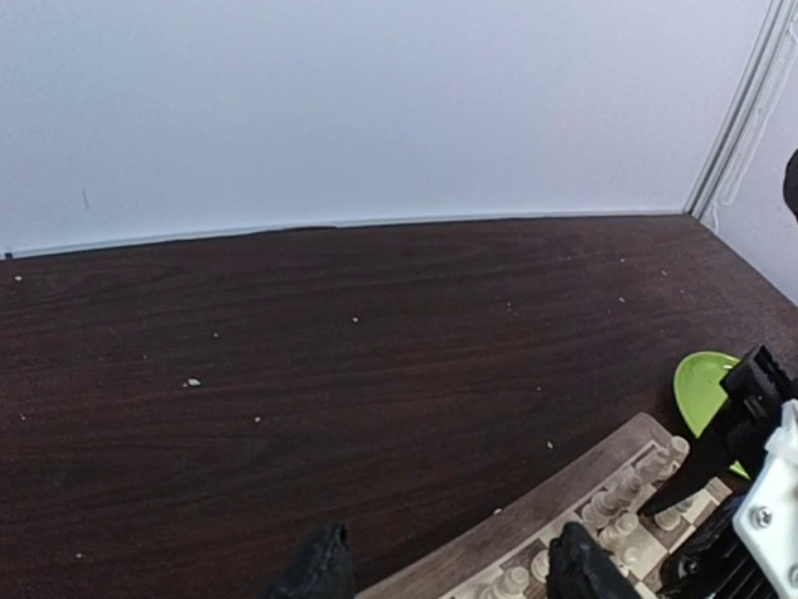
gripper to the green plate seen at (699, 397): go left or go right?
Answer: My answer: right.
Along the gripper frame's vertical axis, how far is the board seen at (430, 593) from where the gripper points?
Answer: The up/down offset of the board seen at (430, 593) from the tool axis, in the end effector's frame, is 14.0 cm down.
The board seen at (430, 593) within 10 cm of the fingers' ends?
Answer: No
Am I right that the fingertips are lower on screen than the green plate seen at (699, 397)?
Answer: Yes.
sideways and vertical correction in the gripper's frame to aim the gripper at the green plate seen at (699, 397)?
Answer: The gripper should go 22.1 cm right and 16.9 cm down.
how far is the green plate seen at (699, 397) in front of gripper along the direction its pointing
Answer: Roughly 26.5 cm.
